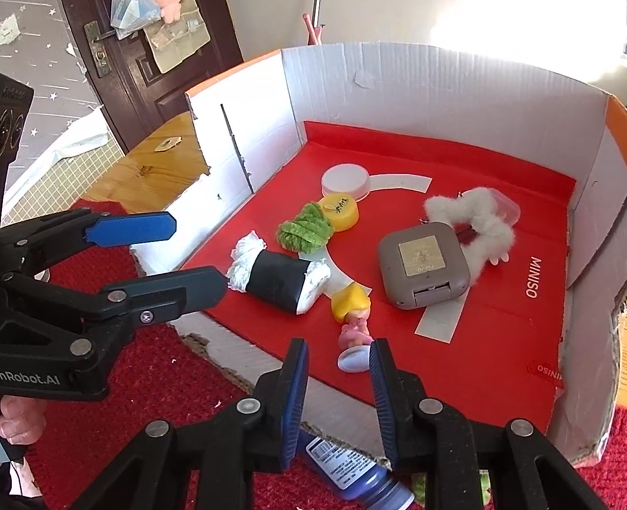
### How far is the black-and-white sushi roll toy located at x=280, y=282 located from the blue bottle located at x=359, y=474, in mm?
109 mm

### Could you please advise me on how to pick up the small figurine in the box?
Please grip it gently around its body and lift it slowly, so that it doesn't slip or tip over.

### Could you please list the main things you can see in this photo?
I can see robot grippers, an open cardboard box with a red base, a grey-brown case, a small figurine, a black and white roll, a crumpled green item, a yellow lid, a pale round lid, a fluffy white item and a blue bottle.

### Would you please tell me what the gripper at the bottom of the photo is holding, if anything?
Nothing; its jaws are open.

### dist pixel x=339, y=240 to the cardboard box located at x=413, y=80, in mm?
143 mm

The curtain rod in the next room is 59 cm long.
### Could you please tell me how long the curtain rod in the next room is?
59 cm

